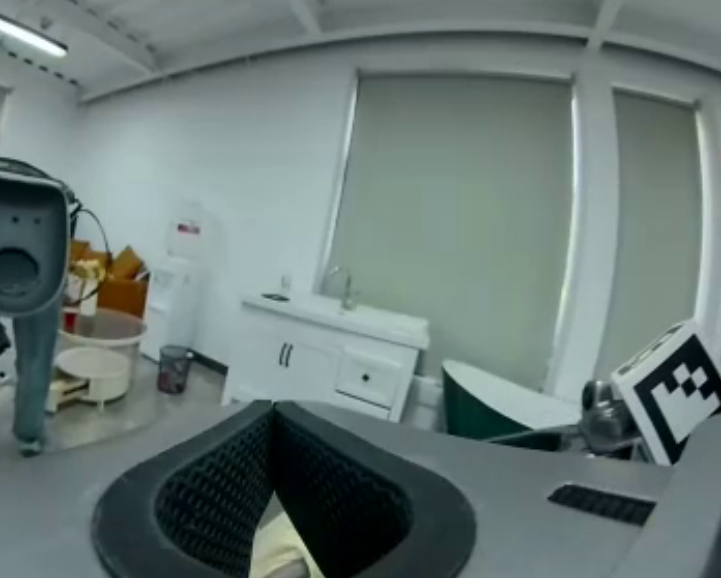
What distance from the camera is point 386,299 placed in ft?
6.94

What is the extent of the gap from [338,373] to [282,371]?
304 mm

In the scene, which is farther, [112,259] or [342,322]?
[112,259]

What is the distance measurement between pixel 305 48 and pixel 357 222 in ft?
5.02

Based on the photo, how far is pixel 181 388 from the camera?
5.802ft

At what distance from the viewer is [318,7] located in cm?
170.6

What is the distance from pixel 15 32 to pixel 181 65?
1.55 meters

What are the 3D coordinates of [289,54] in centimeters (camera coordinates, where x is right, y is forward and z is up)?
(-48.3, 212.5, 192.9)

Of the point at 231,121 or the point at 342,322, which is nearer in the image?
the point at 342,322

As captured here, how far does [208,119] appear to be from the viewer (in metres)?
2.27

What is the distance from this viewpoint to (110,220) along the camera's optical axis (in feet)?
8.35

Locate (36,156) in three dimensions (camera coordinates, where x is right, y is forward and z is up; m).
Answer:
(-3.894, 2.284, 1.597)

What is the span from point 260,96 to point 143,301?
207.2 cm

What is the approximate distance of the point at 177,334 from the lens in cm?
209.0

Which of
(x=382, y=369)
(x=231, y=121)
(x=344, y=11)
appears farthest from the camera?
(x=231, y=121)

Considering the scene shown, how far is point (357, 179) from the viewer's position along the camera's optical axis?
6.993ft

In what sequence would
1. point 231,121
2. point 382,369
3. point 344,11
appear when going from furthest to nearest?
point 231,121 > point 344,11 > point 382,369

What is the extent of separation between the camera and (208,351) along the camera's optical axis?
2.27 metres

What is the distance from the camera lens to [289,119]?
2.14 metres

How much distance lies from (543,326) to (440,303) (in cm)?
65.7

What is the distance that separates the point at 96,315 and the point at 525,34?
3420 mm

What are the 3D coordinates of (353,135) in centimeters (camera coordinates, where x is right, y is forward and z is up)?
(-1.1, 212.9, 109.7)

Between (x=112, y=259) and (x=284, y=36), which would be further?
(x=112, y=259)
